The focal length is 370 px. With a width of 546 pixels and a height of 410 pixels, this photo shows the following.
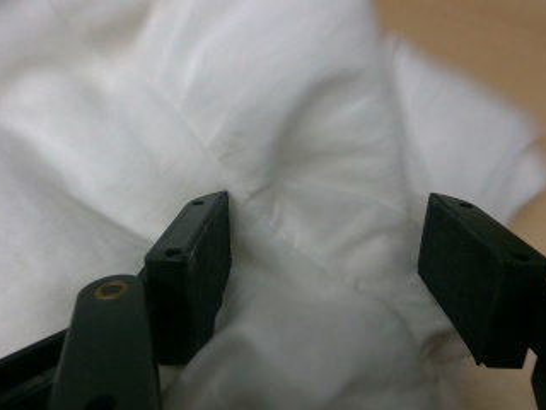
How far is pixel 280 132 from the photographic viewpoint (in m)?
0.144

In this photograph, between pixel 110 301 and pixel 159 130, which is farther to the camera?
pixel 159 130

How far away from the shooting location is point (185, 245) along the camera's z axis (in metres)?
0.074

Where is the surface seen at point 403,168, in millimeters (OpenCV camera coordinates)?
(48, -14, 135)

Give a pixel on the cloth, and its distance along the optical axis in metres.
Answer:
(287, 128), 0.145 metres

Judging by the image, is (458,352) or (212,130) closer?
(458,352)

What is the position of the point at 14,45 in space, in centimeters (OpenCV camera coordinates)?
(-12.1, -7.5, 17.9)

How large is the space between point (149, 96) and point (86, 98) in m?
0.028

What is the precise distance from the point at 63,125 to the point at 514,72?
0.206 meters

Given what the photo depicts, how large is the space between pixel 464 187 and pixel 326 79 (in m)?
0.069

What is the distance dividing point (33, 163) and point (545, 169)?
0.207 m

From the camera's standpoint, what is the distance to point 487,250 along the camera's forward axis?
6.9 cm

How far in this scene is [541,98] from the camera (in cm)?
16.2

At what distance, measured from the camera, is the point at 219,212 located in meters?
0.097

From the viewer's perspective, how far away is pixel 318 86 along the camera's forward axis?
152 mm

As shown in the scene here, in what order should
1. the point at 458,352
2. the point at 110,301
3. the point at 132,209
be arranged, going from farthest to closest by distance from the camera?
the point at 132,209, the point at 458,352, the point at 110,301

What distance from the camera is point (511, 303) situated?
0.213 ft

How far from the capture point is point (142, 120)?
0.161 metres
